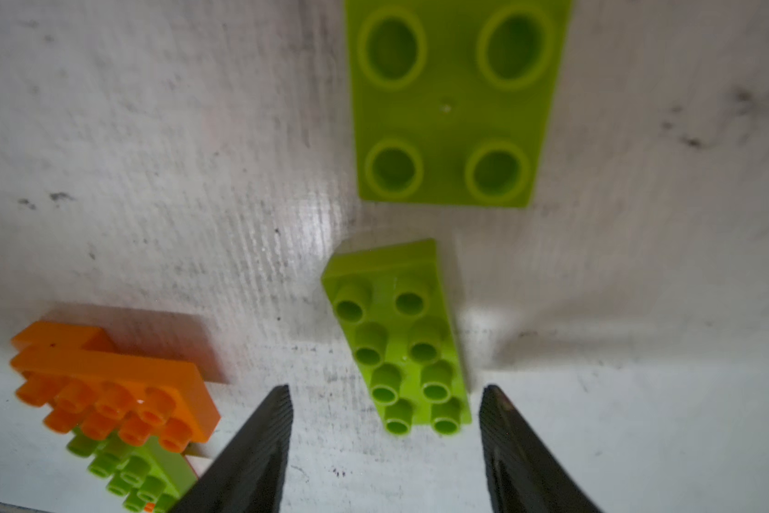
What does the loose lime brick located at (403, 338) measure across? (Unit: millimeters)
about 29 mm
